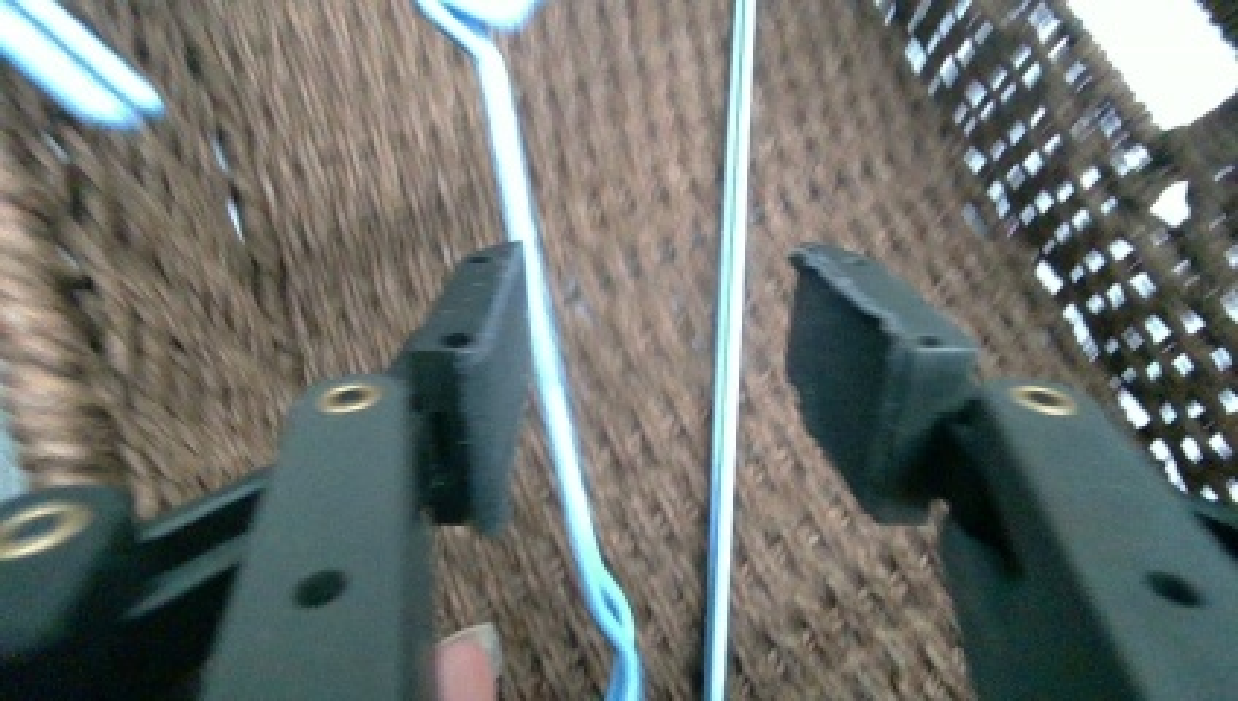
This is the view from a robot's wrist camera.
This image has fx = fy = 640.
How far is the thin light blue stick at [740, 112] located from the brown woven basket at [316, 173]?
The distance is about 14.8 cm.

